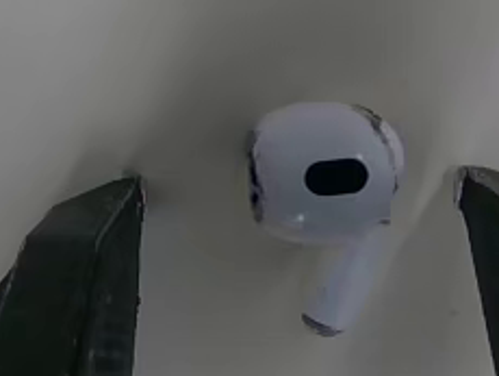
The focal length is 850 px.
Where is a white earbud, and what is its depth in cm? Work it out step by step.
Location: (324, 157)
Edge pixels: (257, 219), (389, 219)
Size in pixels = 389 - 257 = 132 px
Physical size ~ 1.5 cm
Depth = focal length * physical size / size in pixels = 850 * 1.5 / 132 = 9.7 cm
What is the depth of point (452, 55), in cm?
9.8
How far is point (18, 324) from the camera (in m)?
0.070
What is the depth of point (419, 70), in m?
0.098
